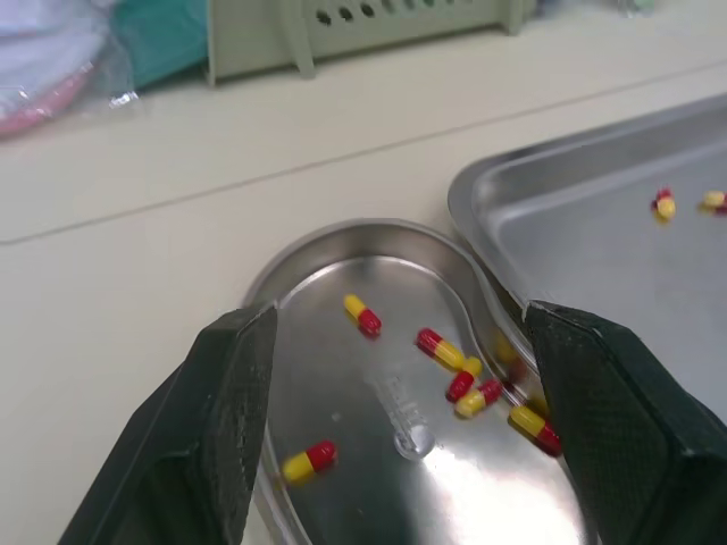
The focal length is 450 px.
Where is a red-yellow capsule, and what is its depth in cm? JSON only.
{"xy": [365, 317], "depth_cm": 19.5}
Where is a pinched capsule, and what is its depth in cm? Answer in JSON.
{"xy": [429, 341], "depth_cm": 18.9}
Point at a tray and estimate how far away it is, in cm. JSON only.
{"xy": [423, 476], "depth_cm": 15.7}
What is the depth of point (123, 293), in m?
0.209
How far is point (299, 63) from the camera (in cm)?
34.5
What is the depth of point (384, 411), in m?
0.172
